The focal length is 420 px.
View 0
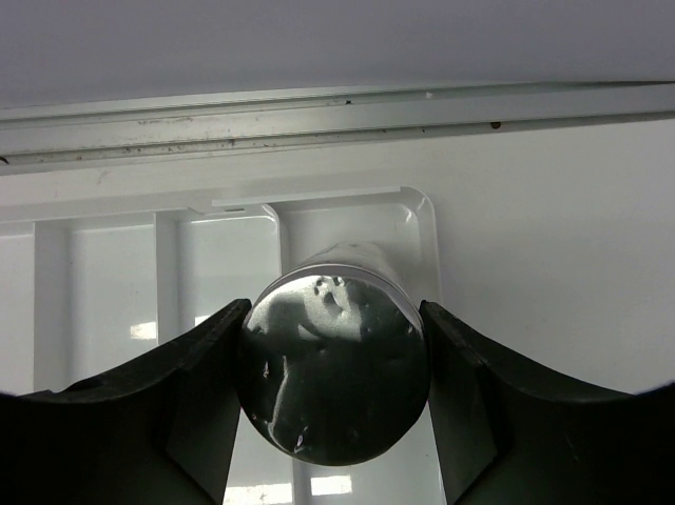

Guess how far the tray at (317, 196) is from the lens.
26.1cm.
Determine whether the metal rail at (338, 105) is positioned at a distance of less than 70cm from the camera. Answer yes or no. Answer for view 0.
Yes.
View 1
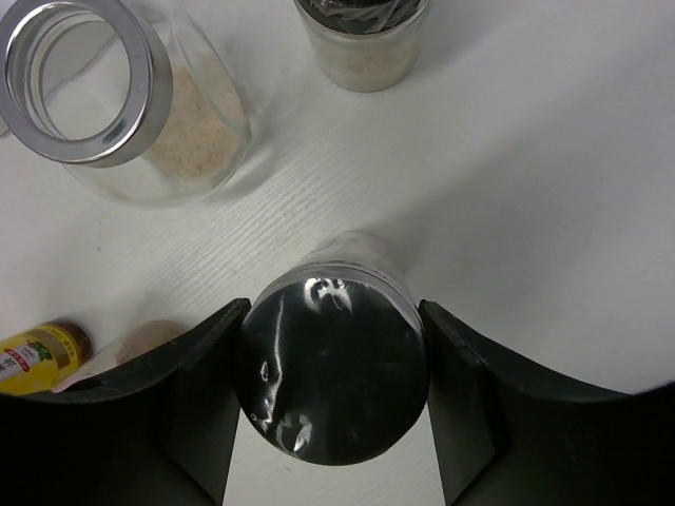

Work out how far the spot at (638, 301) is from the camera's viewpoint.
24.8cm.
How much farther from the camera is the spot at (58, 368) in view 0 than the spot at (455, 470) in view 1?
18.3cm.
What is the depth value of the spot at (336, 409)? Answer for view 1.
11.0cm.
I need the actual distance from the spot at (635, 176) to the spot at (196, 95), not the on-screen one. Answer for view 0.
32.6cm.
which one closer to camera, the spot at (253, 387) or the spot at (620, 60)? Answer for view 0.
The spot at (253, 387).
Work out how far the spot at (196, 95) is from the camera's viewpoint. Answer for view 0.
31.2cm.
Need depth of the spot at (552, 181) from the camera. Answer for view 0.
29.4cm.
